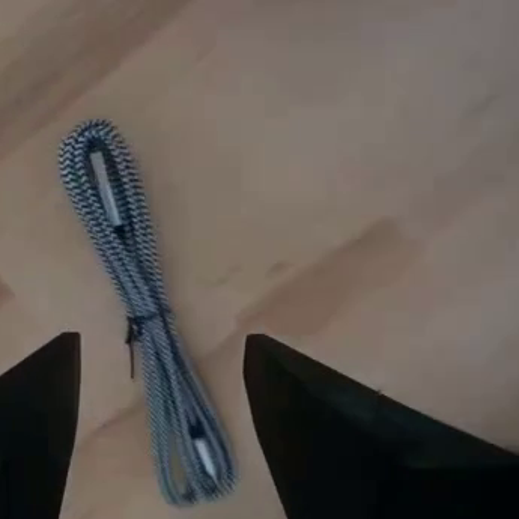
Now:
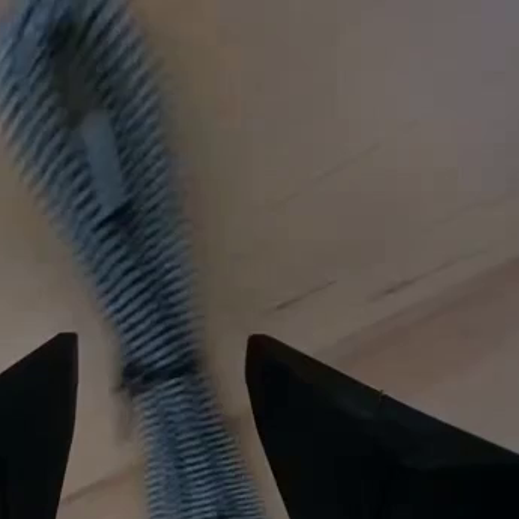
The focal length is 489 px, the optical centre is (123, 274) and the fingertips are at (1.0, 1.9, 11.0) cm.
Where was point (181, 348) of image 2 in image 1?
[159, 301]
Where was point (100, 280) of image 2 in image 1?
[109, 263]
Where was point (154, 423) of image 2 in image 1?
[149, 356]
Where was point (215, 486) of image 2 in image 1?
[192, 403]
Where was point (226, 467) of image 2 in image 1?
[199, 387]
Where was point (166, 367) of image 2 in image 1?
[156, 319]
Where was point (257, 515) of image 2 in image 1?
[221, 427]
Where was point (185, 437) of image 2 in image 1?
[171, 366]
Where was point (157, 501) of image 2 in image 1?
[156, 421]
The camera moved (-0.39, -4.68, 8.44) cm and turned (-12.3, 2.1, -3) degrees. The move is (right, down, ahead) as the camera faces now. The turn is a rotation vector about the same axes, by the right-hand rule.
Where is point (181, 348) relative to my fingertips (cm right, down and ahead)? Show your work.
Match in image 1: (159, 301)
Lens distortion: small
Without the rotation = (159, 301) rotated by (12.3, -2.1, 3) degrees = (143, 197)
Disparity in y = 197 − 348 = -151 px
Pixels from centre = 197 − 274 = -77 px
Depth = (focal length × move down − pixels from centre × move ahead) / disparity = (489 × (-4.68) − (-77) × 8.44) / (-151) = (-2288.52 − (-649.88)) / (-151) = -1638.64 / (-151) = 10.9 cm
Right of the camera = (x − centre x) × depth / focal length = (181 − 123) × 10.9 / 489 = 1.3 cm
Down from the camera = (y − centre y) × depth / focal length = (348 − 274) × 10.9 / 489 = 1.6 cm
From the fingertips = (right, down, depth) − fingertips = (1.3, 1.6, 10.9) − (1.0, 1.9, 11.0) = (0.3, -0.3, -0.1) cm
Between the fingers? yes
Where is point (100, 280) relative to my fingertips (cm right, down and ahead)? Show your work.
Match in image 1: (109, 263)
Lens distortion: small
Without the rotation = (109, 263) rotated by (12.3, -2.1, 3) degrees = (94, 154)
Disparity in y = 154 − 280 = -126 px
Pixels from centre = 154 − 274 = -120 px
Depth = (focal length × move down − pixels from centre × move ahead) / disparity = (489 × (-4.68) − (-120) × 8.44) / (-126) = (-2288.52 − (-1012.8)) / (-126) = -1275.72 / (-126) = 10.1 cm
Right of the camera = (x − centre x) × depth / focal length = (100 − 123) × 10.1 / 489 = -0.5 cm
Down from the camera = (y − centre y) × depth / focal length = (280 − 274) × 10.1 / 489 = 0.1 cm
From the fingertips = (right, down, depth) − fingertips = (-0.5, 0.1, 10.1) − (1.0, 1.9, 11.0) = (-1.5, -1.8, -0.9) cm
Between the fingers? no
